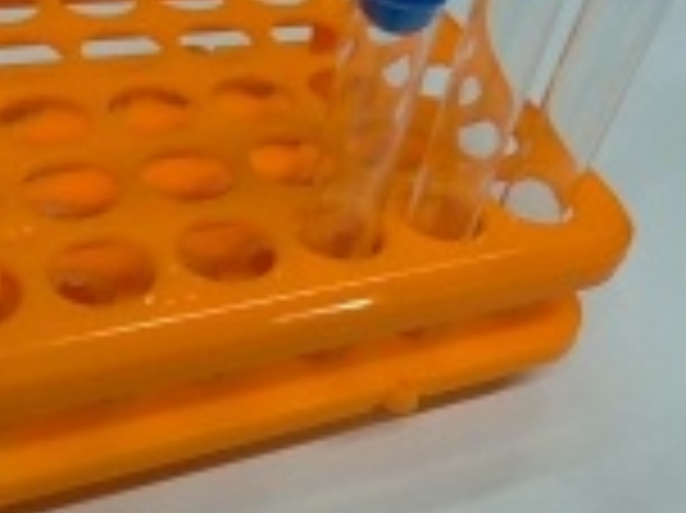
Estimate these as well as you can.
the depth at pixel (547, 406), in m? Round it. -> About 0.23 meters.
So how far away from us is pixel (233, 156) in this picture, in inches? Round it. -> About 8 inches.
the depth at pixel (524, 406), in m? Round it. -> About 0.23 meters.
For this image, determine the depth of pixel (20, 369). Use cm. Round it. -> About 15 centimeters.
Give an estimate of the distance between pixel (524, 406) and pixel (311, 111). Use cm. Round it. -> About 8 centimeters.
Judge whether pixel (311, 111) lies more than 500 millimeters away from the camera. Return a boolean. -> False
